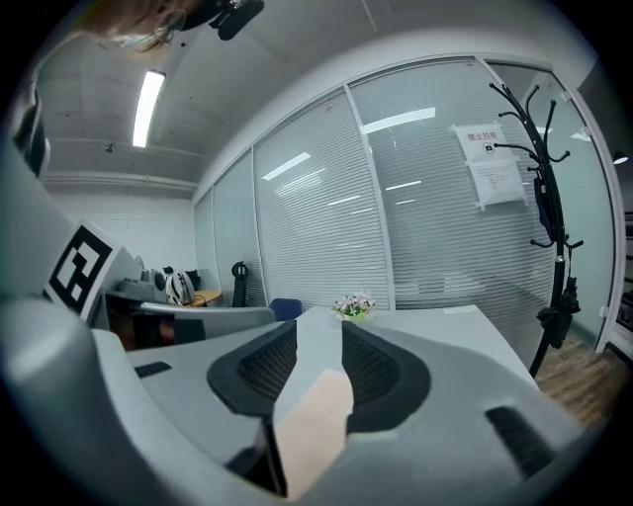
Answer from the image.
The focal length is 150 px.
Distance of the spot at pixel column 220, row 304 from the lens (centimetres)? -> Its depth is about 192.5 cm.
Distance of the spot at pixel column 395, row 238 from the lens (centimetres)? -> Its depth is about 75.6 cm.
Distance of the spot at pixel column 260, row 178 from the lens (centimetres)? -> Its depth is about 129.8 cm.
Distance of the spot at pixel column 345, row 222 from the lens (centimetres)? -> Its depth is about 89.5 cm.
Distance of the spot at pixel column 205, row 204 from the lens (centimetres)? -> Its depth is about 211.8 cm.
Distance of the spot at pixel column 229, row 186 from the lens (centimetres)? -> Its depth is about 162.6 cm.
